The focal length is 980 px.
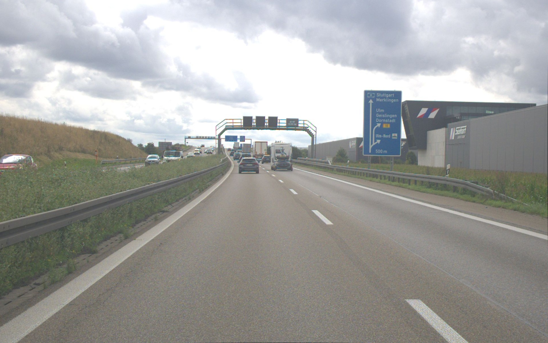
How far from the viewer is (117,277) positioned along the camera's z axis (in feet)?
40.8

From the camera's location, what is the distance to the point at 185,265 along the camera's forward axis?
13.9 m

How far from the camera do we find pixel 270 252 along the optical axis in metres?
15.8

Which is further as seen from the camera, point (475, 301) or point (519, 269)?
point (519, 269)

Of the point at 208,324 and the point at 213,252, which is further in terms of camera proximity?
the point at 213,252

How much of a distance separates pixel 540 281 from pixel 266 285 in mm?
3452

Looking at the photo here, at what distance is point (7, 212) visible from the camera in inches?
463

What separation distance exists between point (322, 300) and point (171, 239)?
8.23 metres

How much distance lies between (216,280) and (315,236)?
6.88 m

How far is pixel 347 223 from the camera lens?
22.5 m

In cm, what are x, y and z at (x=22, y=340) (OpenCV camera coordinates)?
(-210, 144, 822)

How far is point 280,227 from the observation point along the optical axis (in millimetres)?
21416

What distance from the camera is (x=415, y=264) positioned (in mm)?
14176

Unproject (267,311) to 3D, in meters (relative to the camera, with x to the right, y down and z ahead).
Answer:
(-0.05, 1.41, 9.73)

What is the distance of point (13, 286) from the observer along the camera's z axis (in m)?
11.0

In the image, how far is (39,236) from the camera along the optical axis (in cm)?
1264

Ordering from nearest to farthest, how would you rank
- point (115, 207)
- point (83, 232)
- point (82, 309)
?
point (82, 309) < point (83, 232) < point (115, 207)

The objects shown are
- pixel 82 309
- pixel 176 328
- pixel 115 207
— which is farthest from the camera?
pixel 115 207

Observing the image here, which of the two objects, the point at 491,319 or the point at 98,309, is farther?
the point at 98,309

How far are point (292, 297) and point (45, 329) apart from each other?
9.83 ft

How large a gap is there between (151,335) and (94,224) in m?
8.34

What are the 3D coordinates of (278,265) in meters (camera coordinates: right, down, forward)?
(0.10, 1.37, 13.83)

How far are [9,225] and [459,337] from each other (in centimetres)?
573
